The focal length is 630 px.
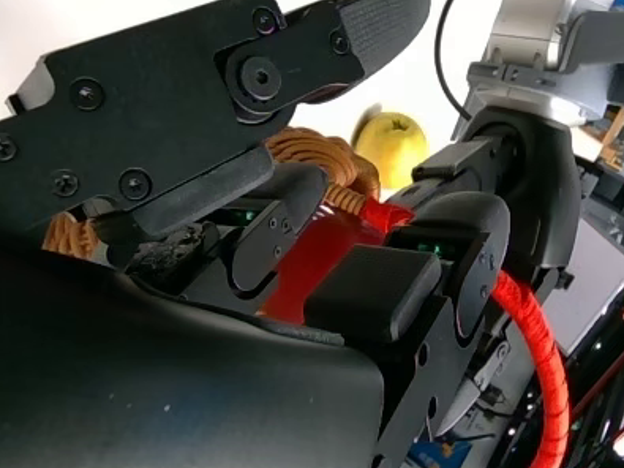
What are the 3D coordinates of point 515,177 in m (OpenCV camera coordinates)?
(0.109, -0.030, 0.322)

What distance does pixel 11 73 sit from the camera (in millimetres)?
221

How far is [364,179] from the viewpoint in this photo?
11.51 inches

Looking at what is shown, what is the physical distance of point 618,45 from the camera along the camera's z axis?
27.6 cm

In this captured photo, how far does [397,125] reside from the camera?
19.23 inches

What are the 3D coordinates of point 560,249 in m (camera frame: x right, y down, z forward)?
(0.125, 0.008, 0.304)

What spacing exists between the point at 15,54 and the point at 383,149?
312 millimetres

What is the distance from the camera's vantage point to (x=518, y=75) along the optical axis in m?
0.314

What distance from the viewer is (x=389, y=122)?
1.603 feet

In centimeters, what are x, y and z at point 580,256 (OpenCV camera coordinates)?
(79.2, 7.0, 177.1)

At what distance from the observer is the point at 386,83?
511 mm

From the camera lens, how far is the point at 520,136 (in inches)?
12.55

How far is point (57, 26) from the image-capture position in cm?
22.5
